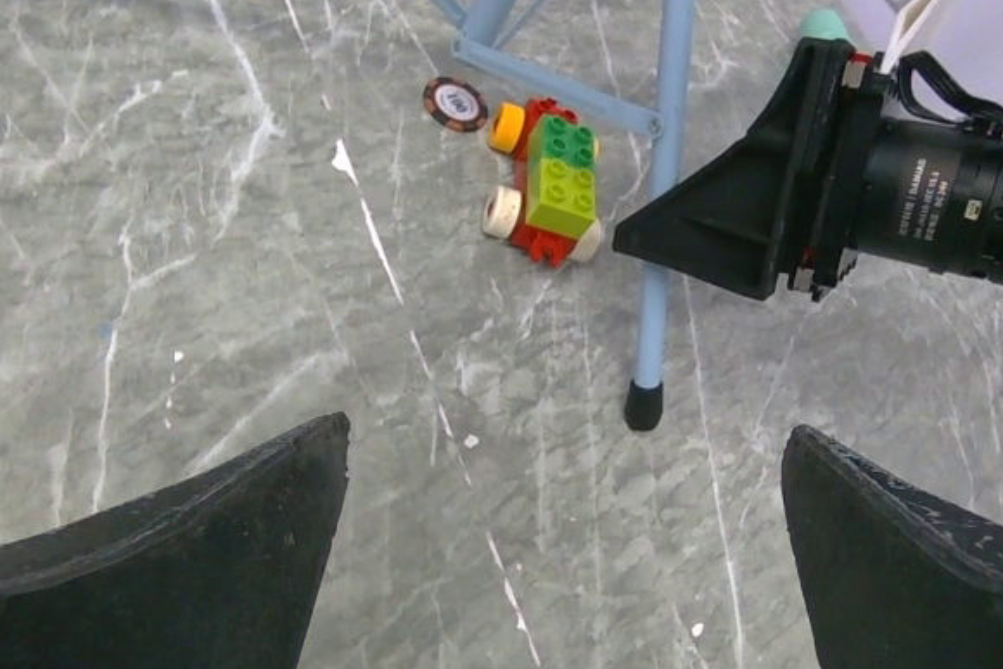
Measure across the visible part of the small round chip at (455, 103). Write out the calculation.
Physical size: about 3.9 cm
Edge pixels: (424, 88), (486, 119)
Size in the image = sqrt((486 - 424)^2 + (119 - 88)^2) = 69 px
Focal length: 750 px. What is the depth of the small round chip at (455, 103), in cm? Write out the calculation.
Depth = focal length * physical size / size in the image = 750 * 3.9 / 69 = 42.4 cm
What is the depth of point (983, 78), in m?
0.731
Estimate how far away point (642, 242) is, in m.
0.332
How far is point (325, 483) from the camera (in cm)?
13.8
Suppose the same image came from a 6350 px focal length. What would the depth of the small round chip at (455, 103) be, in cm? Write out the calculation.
Depth = focal length * physical size / size in the image = 6350 * 3.9 / 69 = 358.9 cm
